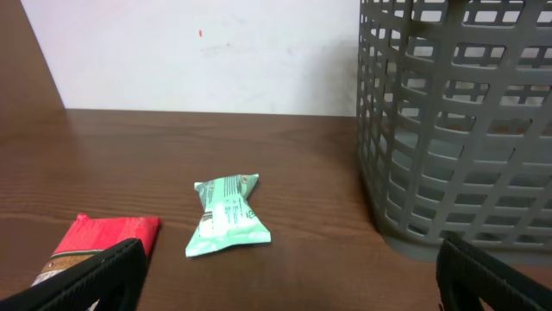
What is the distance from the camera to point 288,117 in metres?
0.62

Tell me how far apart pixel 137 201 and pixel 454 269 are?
0.39 meters

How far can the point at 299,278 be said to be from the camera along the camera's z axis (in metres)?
0.28

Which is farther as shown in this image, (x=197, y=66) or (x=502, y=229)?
(x=197, y=66)

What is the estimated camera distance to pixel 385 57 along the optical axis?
0.798ft

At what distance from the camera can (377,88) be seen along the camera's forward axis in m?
0.28

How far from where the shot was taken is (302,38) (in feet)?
1.81

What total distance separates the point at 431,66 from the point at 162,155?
17.07 inches

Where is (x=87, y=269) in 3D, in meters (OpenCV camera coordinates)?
(-0.044, 0.026, 0.064)

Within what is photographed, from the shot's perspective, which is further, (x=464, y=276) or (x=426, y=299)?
(x=426, y=299)

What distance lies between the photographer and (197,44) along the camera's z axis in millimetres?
577

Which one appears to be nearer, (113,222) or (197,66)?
(113,222)

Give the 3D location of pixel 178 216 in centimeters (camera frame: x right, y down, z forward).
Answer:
(-12.7, 7.7, 35.8)

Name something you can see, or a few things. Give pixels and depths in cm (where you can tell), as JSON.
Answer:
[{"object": "red packet", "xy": [103, 237], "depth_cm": 28.9}, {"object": "mint-green packet", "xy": [226, 217], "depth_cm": 30.0}, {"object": "dark grey basket", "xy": [448, 130]}]

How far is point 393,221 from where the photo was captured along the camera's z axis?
0.926 ft

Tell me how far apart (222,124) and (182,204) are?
0.26 meters

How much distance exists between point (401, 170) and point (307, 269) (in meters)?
0.14

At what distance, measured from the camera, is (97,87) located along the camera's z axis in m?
0.65
